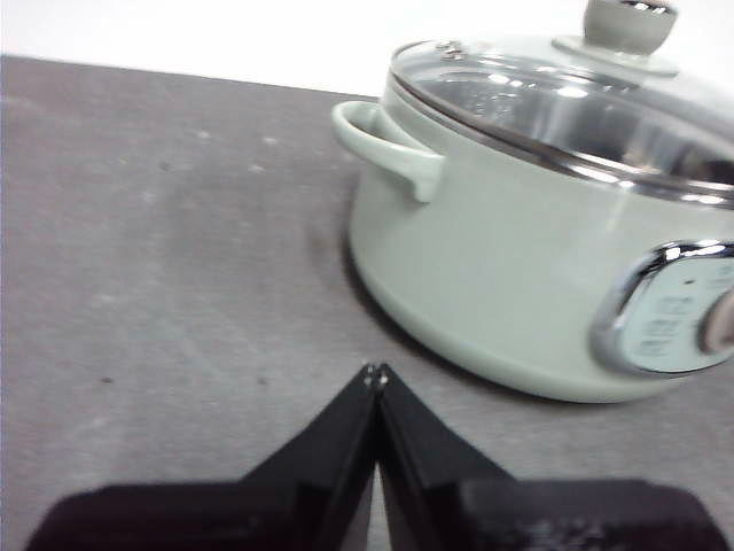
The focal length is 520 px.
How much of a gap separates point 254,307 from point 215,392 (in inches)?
2.73

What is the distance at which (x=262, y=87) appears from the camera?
2.212 ft

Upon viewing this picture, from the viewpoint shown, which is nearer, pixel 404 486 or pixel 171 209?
pixel 404 486

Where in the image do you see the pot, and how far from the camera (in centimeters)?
(539, 246), 22.8 centimeters

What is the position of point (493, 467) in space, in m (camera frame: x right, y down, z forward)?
(0.019, 0.030, 0.082)

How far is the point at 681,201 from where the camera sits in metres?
0.21

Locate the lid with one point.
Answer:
(574, 103)

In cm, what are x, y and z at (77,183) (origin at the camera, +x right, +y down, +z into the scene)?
(-22.5, -7.0, 39.5)

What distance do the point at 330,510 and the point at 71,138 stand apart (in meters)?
0.48

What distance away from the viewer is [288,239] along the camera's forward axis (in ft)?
1.27

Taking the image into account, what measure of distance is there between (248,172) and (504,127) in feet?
0.98

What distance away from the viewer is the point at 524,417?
11.14 inches

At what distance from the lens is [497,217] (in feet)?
0.76

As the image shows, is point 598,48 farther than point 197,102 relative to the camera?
No

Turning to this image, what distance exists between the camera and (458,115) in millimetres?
234

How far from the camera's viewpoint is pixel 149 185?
1.354 ft

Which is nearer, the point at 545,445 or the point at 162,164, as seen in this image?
the point at 545,445

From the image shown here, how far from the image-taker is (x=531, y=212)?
0.22 metres
